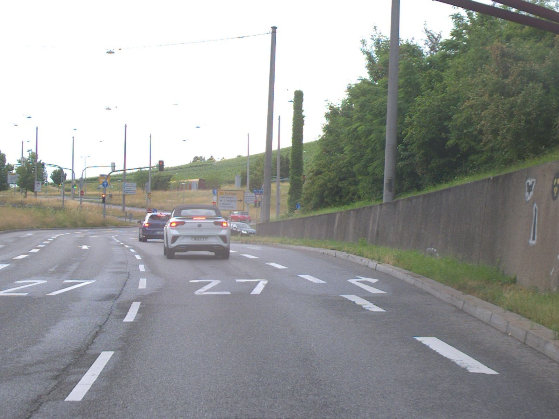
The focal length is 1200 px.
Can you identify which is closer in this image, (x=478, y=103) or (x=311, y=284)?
(x=311, y=284)

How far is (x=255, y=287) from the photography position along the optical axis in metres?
20.7

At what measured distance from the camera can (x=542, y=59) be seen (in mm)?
28496

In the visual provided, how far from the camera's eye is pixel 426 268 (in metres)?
23.4

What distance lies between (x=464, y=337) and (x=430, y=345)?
3.06 ft

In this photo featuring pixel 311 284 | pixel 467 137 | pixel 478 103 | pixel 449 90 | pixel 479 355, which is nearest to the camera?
pixel 479 355

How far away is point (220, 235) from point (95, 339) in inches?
769

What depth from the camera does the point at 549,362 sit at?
37.6 ft

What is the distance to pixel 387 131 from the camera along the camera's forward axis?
39.5 metres

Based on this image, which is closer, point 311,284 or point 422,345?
point 422,345

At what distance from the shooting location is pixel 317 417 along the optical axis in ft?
27.5

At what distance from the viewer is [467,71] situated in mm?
34768

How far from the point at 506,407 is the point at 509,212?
13336 millimetres

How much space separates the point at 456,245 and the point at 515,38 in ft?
28.5

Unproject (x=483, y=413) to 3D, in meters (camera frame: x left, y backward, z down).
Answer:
(-1.45, -8.49, 1.44)

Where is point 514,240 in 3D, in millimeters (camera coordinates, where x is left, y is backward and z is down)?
(-4137, -21056, 548)

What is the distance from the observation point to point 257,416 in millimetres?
8450

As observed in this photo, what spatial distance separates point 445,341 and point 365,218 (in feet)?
94.2

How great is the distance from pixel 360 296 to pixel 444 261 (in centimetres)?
687

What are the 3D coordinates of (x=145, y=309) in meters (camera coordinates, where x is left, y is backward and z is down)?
(1.87, -16.73, 1.39)

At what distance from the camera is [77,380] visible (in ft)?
33.2

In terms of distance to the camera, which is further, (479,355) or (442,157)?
(442,157)

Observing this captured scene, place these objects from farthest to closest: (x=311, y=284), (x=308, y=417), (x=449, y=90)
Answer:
(x=449, y=90), (x=311, y=284), (x=308, y=417)
